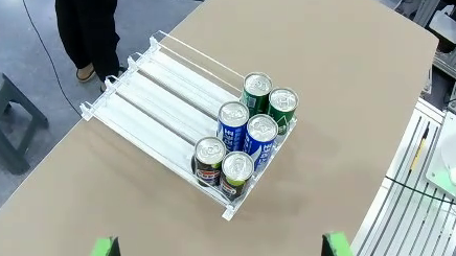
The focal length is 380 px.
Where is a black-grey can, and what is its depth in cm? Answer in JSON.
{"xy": [210, 148], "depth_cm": 60.9}
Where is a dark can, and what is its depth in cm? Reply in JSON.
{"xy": [237, 164], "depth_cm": 59.8}
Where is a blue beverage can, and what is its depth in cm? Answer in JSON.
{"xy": [233, 114], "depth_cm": 62.3}
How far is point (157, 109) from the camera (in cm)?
77.7
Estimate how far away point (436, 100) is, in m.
1.939
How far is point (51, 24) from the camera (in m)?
2.079
